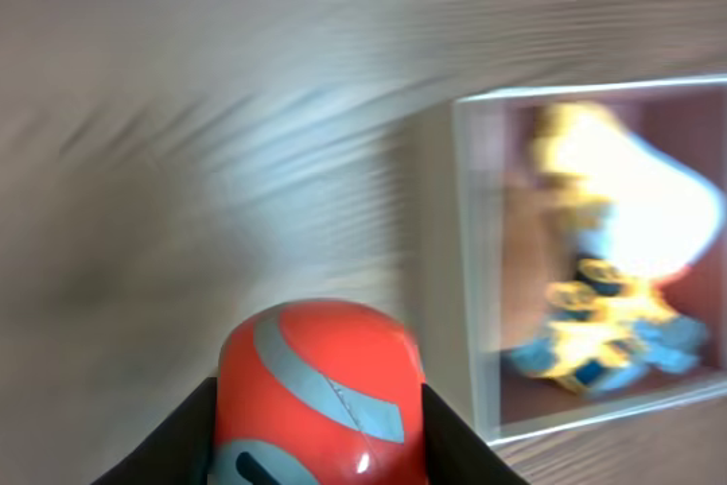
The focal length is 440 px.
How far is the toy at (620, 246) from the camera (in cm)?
28.5
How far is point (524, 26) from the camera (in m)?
0.311
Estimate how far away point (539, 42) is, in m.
0.315
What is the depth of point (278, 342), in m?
0.080
